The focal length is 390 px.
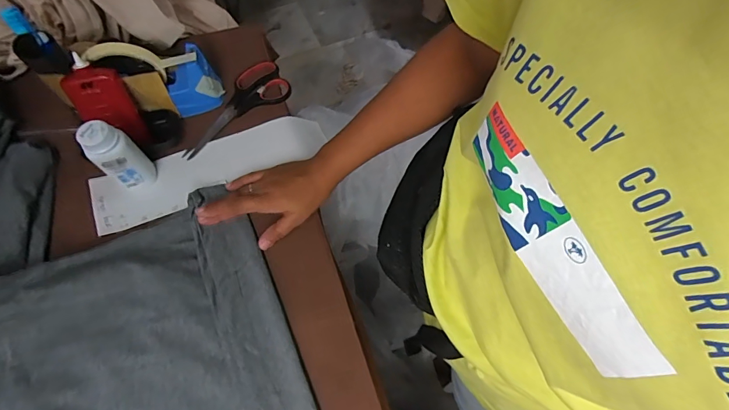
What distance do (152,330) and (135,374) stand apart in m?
0.043

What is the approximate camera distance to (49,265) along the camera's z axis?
0.407 meters

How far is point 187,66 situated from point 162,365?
0.352 meters

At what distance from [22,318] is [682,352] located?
53.9 centimetres

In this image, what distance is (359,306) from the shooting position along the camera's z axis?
0.910m

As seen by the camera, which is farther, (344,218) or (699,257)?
(344,218)

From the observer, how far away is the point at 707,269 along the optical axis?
151 mm

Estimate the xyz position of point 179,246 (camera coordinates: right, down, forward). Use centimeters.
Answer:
(-21.9, 4.9, 45.7)

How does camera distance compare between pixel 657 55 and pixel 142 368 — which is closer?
pixel 657 55

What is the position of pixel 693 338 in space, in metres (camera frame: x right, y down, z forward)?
(0.131, 0.053, 0.154)

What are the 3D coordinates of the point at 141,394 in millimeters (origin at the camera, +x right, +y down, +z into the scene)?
(-224, 190, 387)

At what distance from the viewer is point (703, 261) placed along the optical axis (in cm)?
15.2

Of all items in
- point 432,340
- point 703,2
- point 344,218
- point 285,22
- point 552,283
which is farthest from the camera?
point 285,22

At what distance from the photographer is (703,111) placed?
14.8 centimetres

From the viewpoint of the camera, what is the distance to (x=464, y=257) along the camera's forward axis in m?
0.316

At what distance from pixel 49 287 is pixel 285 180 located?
26.3cm

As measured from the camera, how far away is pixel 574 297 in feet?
0.638

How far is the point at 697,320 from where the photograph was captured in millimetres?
153

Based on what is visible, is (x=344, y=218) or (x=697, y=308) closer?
(x=697, y=308)

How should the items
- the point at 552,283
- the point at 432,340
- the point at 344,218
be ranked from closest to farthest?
the point at 552,283 → the point at 432,340 → the point at 344,218

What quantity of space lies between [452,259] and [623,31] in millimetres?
205

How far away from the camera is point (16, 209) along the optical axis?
436mm

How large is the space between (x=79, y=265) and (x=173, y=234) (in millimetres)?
96
